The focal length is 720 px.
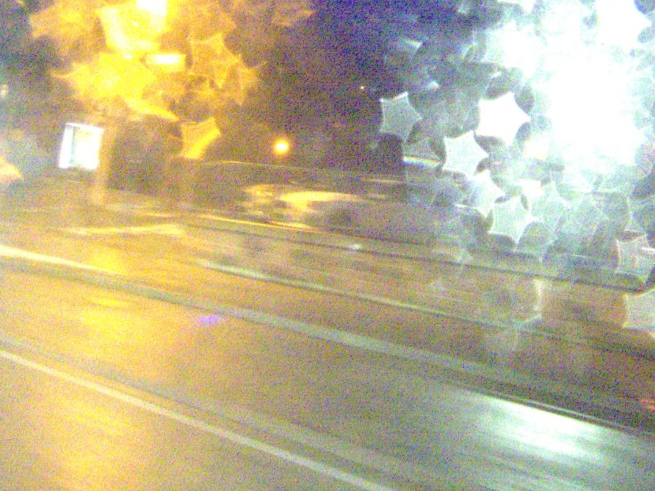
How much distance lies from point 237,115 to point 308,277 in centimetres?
1253

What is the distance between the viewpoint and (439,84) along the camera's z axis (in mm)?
12613

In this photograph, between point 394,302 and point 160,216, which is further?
point 160,216

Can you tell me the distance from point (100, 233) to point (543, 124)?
42.3 meters

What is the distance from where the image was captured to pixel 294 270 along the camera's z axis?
40.4 ft

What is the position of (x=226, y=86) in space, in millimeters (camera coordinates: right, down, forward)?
(-3328, -5111, 24584)

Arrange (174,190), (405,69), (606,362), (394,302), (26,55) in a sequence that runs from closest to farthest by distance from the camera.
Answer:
(606,362), (394,302), (405,69), (174,190), (26,55)

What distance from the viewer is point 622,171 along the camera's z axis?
4976 centimetres

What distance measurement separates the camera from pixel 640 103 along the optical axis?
1949 inches

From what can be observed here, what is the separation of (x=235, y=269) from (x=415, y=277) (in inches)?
142

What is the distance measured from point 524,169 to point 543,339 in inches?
1776

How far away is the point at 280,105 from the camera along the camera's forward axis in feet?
78.4

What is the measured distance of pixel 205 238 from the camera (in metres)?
13.7

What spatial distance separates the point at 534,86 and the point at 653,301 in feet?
16.2

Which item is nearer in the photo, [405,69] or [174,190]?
[405,69]

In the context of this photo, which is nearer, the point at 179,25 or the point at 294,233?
the point at 294,233

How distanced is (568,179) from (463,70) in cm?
4267

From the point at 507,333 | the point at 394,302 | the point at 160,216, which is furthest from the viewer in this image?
the point at 160,216

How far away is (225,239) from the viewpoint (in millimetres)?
13207

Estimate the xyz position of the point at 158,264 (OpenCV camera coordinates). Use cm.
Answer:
(-300, 32, 1353)

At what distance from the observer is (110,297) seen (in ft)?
32.2

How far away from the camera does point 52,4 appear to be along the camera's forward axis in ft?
57.3

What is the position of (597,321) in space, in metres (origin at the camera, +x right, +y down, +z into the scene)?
(3.58, 0.98, 9.30)
